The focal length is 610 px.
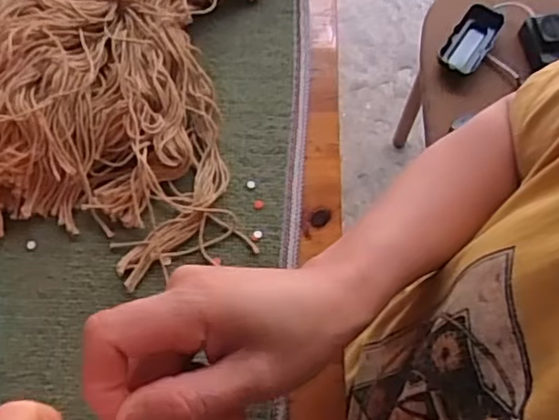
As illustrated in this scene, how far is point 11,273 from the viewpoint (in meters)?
0.38

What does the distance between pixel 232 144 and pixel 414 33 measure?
1029 millimetres

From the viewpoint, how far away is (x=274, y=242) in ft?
1.31

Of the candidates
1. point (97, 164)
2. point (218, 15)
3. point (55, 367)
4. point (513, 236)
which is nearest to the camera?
point (513, 236)

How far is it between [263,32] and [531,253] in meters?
0.27

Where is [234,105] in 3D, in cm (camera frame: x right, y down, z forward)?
(-3.2, -7.5, 43.6)

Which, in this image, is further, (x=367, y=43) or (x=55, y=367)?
(x=367, y=43)

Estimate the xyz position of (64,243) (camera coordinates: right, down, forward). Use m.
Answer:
(-0.139, 0.022, 0.393)

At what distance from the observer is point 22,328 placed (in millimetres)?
371

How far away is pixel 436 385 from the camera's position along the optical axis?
11.69 inches

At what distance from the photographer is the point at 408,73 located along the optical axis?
1.29 m

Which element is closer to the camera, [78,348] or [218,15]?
[78,348]

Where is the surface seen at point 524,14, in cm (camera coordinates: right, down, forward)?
(33.1, -26.4, 83.0)

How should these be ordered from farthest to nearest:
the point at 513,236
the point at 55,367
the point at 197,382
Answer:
the point at 55,367, the point at 513,236, the point at 197,382

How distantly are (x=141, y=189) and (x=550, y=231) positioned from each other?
0.24m

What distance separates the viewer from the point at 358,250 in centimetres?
30.7

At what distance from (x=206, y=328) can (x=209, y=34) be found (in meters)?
0.28

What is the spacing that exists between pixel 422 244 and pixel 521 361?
0.08 m

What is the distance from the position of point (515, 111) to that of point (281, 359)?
0.23 metres

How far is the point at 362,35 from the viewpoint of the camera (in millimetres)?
1326

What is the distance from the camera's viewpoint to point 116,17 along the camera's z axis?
413 mm

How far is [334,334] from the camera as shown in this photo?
269mm

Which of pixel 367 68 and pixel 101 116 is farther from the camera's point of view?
pixel 367 68
